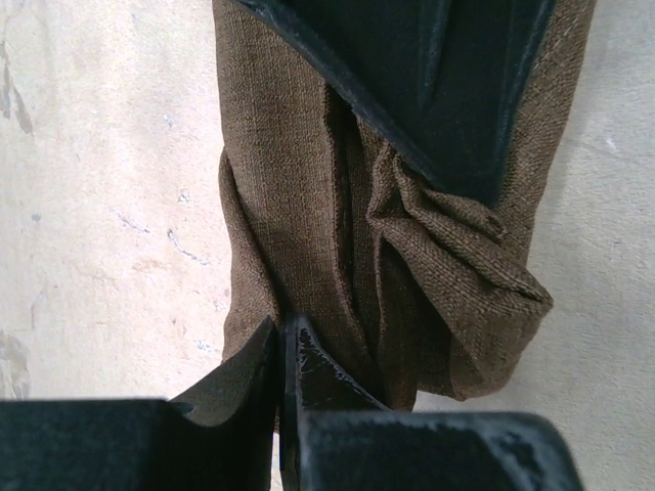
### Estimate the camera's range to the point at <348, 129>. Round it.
6 in

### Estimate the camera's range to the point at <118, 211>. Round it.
9 in

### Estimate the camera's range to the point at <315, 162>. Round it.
6 in

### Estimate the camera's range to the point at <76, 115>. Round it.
9 in

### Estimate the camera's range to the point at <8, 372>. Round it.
12 in

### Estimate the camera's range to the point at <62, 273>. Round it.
10 in

